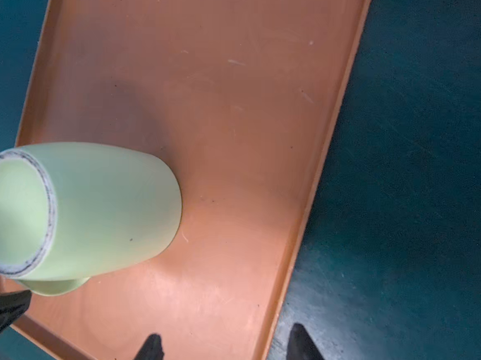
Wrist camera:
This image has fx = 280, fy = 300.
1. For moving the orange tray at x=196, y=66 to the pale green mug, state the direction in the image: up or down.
down
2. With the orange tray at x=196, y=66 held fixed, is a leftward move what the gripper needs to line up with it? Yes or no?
yes
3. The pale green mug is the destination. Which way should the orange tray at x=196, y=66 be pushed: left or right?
left
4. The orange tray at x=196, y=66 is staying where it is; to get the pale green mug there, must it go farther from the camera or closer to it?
farther
